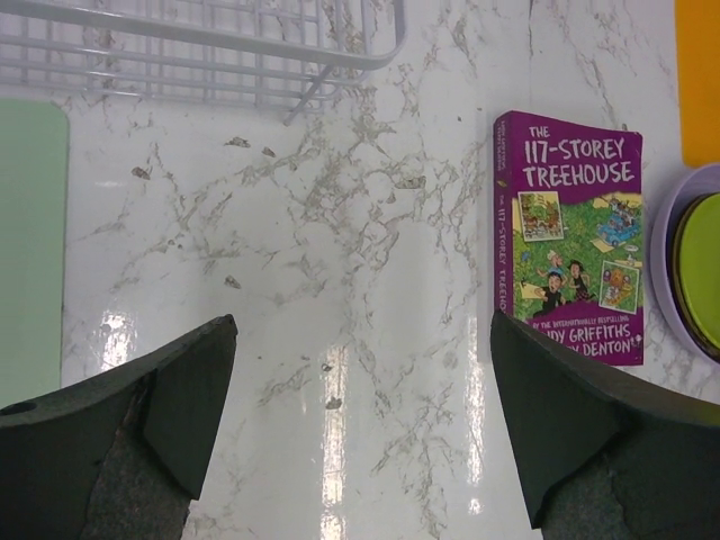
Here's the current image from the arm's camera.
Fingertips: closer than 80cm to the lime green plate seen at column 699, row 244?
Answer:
Yes
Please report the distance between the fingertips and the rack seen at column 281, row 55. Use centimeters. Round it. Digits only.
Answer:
13
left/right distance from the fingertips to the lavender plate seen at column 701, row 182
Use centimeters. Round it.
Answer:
right by 33
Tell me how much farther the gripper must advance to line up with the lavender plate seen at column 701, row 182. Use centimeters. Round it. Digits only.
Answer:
25
